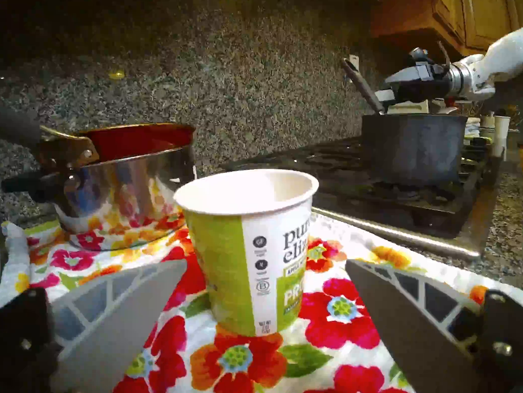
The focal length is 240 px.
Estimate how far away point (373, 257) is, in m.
0.223
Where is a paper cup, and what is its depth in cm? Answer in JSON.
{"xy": [248, 219], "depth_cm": 11.8}
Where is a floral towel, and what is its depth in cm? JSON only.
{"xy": [322, 382], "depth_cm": 11.8}
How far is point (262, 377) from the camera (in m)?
0.125
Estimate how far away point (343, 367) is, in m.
0.125
